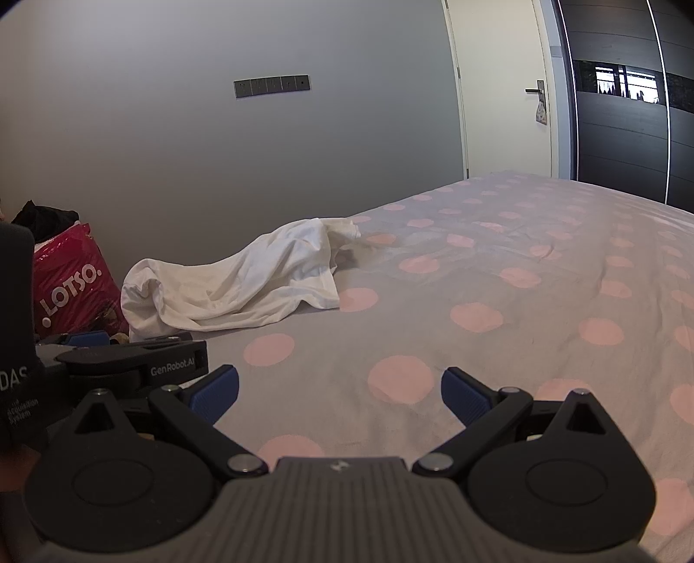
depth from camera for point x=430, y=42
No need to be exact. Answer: It's about 1.86 m away.
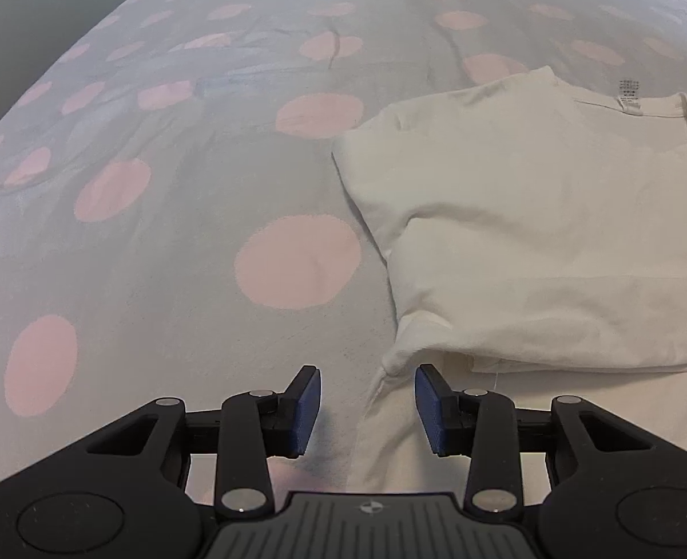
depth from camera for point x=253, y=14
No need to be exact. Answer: It's about 0.53 m away.
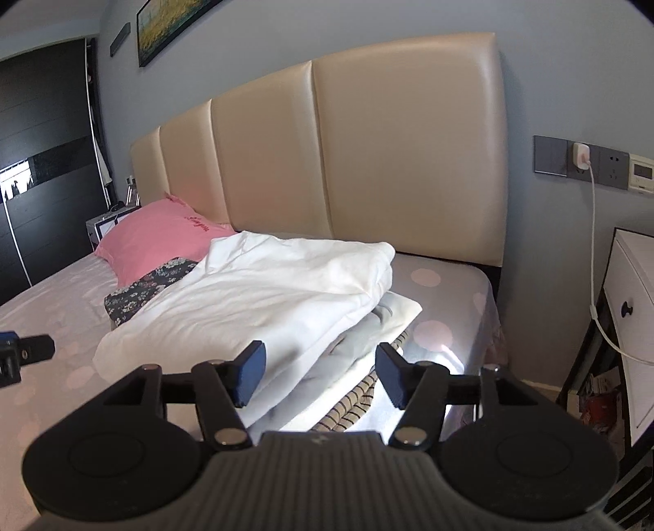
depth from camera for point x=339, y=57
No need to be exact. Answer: It's about 0.62 m away.
